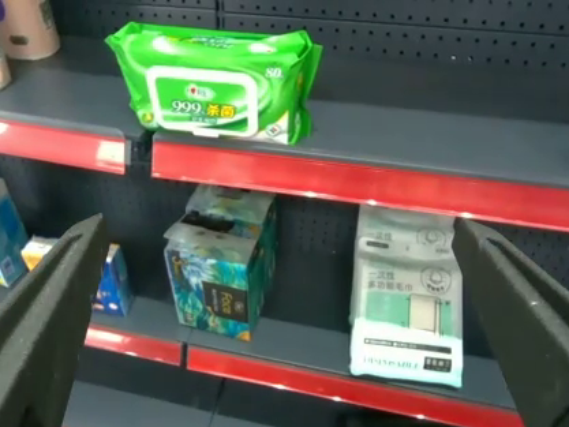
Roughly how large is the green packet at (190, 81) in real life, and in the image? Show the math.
Actual size ~ 18.7 cm
Opposite edges: (125, 78), (310, 88)
Apparent size = sqrt((310 - 125)**2 + (88 - 78)**2) = 185 px
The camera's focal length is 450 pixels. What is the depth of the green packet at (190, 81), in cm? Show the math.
Depth = focal length * actual size / apparent size = 450 * 18.7 / 185 = 45.5 cm
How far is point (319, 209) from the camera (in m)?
0.852
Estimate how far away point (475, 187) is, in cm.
43.9
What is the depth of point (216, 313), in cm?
71.9
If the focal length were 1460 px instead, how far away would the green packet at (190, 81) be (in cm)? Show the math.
Depth = focal length * actual size / apparent size = 1460 * 18.7 / 185 = 147.6 cm
